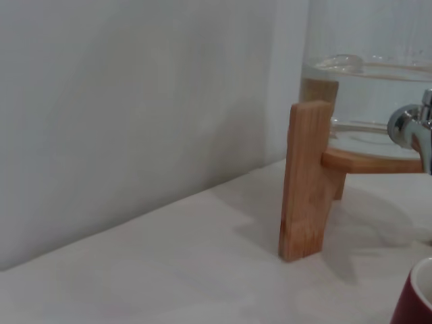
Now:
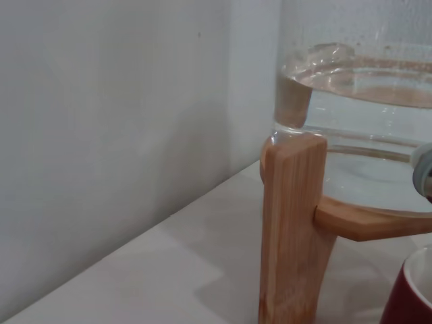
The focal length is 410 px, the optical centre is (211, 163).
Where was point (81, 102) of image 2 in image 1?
[164, 85]
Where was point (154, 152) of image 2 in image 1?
[208, 133]
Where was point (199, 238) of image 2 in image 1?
[237, 200]
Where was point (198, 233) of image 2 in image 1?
[237, 197]
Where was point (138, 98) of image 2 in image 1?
[201, 89]
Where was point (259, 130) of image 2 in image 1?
hidden
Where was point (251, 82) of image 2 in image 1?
[285, 91]
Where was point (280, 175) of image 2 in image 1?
[299, 122]
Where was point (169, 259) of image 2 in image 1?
[214, 210]
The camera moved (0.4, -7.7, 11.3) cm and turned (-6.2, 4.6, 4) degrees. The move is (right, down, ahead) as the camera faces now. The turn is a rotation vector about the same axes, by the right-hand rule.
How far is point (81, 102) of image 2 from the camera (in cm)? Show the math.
Match in image 1: (164, 85)
Lens distortion: small
With the camera's turn undone = (164, 85) rotated by (6.2, -4.6, -4) degrees = (121, 41)
Parallax in y = 41 - 102 = -61 px
Pixels from centre = 41 - 163 = -122 px
Depth = (focal length · move down - pixels from centre · move ahead) / parallax = (410 · (-7.7) - (-122) · 11.3) / (-61) = (-3157 - (-1378.6)) / (-61) = -1778.4 / (-61) = 29.2 cm
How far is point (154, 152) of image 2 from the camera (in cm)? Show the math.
Match in image 1: (208, 133)
Lens distortion: small
With the camera's turn undone = (208, 133) rotated by (6.2, -4.6, -4) degrees = (171, 89)
Parallax in y = 89 - 152 = -63 px
Pixels from centre = 89 - 163 = -74 px
Depth = (focal length · move down - pixels from centre · move ahead) / parallax = (410 · (-7.7) - (-74) · 11.3) / (-63) = (-3157 - (-836.2)) / (-63) = -2320.8 / (-63) = 36.8 cm
